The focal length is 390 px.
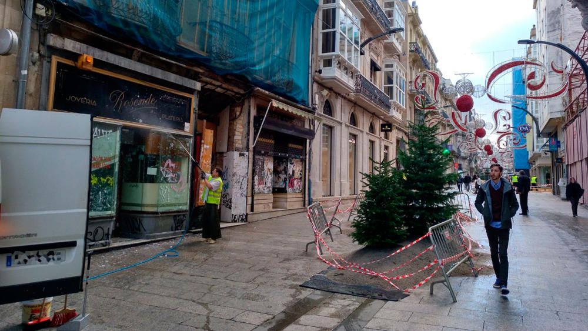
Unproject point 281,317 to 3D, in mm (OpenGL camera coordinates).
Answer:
(-146, -1841, -4691)

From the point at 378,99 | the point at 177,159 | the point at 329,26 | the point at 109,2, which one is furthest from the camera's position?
the point at 378,99

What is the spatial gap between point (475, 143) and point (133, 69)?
29414 mm

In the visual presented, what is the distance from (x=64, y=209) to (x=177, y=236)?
6.04 metres

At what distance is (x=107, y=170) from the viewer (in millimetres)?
8516

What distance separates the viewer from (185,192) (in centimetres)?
1037

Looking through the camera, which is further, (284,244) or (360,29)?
(360,29)

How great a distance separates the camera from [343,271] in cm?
673

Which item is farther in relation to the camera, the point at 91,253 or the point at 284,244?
the point at 284,244

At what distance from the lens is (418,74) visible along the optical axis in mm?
20266

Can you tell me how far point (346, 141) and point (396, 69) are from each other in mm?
10076

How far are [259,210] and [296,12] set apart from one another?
8.02 metres

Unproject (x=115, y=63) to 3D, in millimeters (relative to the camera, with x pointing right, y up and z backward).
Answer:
(-3872, 2207, -8422)

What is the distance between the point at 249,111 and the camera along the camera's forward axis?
13.4m

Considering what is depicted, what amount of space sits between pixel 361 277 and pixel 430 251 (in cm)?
213

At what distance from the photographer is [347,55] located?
19.6 meters

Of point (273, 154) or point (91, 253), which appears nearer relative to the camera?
point (91, 253)

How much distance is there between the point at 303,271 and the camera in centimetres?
693

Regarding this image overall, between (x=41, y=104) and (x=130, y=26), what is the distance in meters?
2.69

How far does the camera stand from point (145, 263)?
716 centimetres

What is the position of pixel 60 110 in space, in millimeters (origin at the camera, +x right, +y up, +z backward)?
(-4540, 1074, -7539)

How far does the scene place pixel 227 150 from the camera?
42.9ft

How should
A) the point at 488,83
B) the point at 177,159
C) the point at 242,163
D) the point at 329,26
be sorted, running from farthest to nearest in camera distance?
1. the point at 329,26
2. the point at 488,83
3. the point at 242,163
4. the point at 177,159
